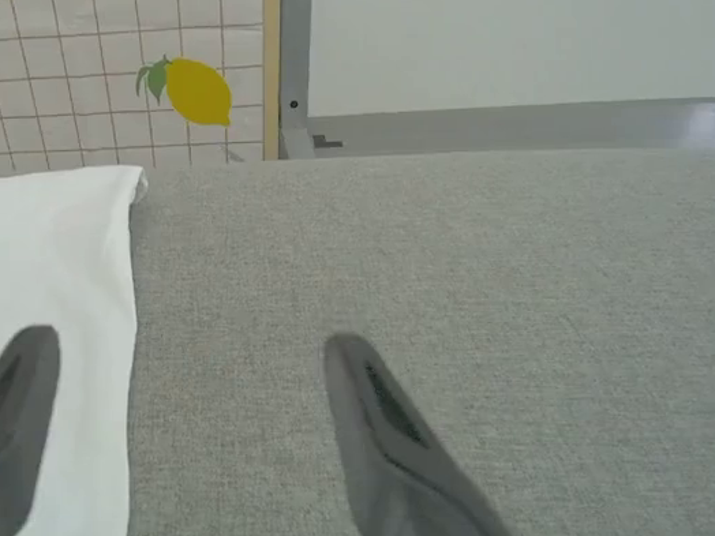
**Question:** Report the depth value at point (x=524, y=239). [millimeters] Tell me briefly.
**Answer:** Looking through the camera, point (x=524, y=239) is about 310 millimeters away.

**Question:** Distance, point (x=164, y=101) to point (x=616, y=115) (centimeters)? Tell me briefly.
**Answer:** The distance separating point (x=164, y=101) and point (x=616, y=115) is roughly 72.0 centimeters.

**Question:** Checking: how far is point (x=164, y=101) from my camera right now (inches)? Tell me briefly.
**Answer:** Looking through the camera, point (x=164, y=101) is about 32.5 inches away.

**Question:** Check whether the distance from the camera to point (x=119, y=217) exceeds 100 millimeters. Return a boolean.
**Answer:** True

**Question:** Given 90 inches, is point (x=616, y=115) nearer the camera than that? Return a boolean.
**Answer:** True

